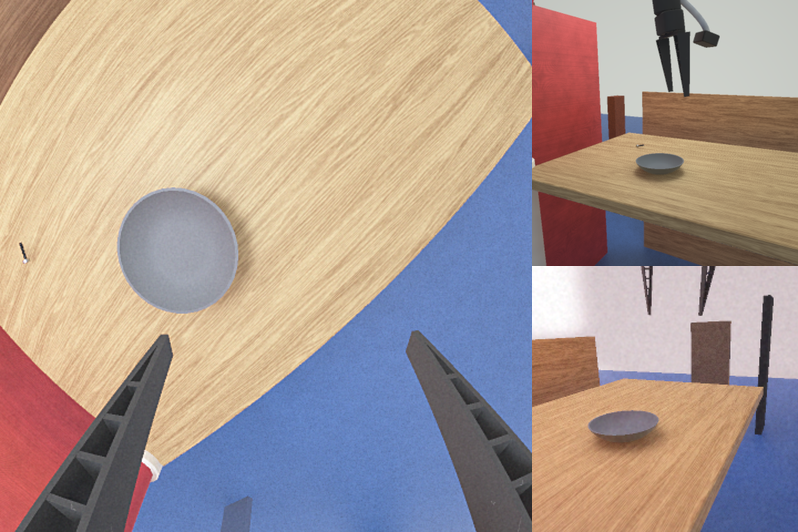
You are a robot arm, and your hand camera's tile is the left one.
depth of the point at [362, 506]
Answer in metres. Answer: 1.470
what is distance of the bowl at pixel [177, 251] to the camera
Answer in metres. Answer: 0.333
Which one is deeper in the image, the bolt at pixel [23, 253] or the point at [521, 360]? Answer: point at [521, 360]
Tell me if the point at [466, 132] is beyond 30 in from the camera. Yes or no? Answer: no
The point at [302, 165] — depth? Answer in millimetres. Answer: 307
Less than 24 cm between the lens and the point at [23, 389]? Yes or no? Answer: no
